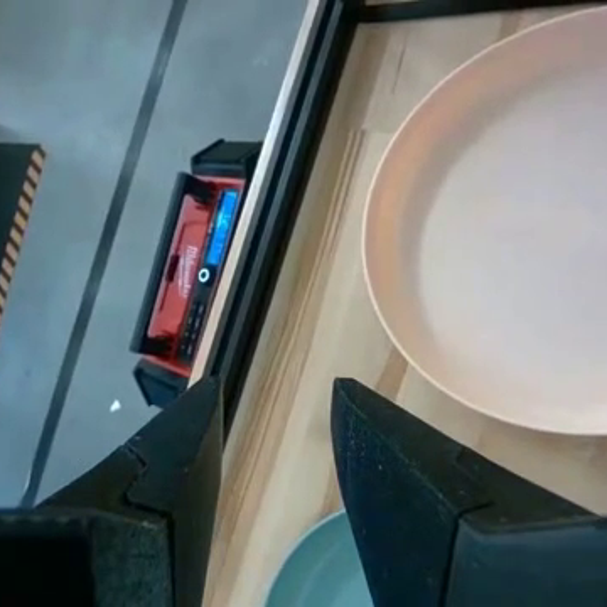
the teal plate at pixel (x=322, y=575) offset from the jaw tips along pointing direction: 12.6 centimetres
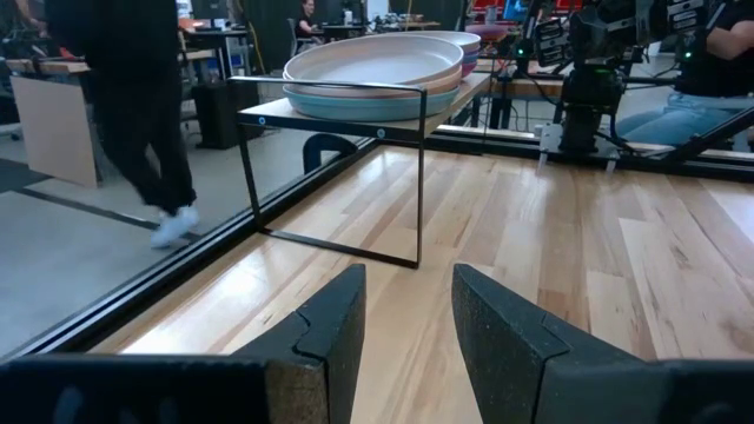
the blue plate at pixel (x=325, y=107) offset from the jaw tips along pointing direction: 26.1 centimetres
